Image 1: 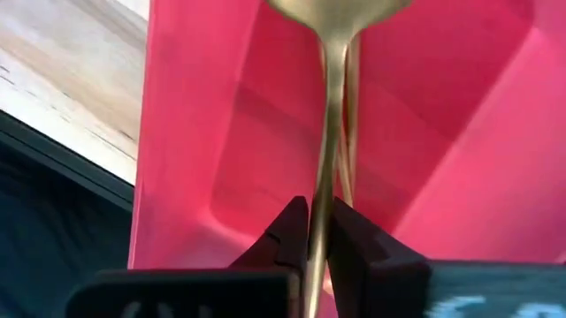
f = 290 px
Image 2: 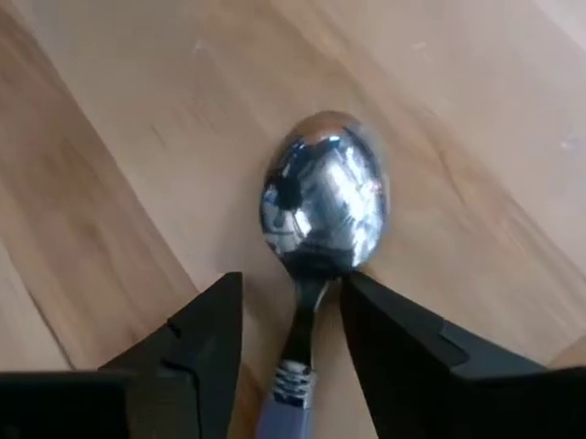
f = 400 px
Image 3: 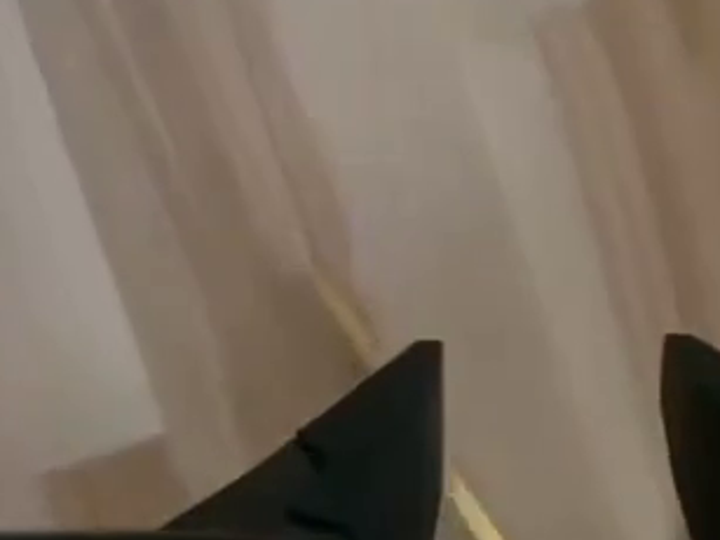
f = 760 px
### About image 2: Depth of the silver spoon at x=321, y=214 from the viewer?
99 mm

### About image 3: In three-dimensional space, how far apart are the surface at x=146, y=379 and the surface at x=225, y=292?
27 mm

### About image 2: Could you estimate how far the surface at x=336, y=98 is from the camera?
119 mm

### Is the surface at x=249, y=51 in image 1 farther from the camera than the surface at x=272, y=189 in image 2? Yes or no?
yes

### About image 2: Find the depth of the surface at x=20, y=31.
126 mm

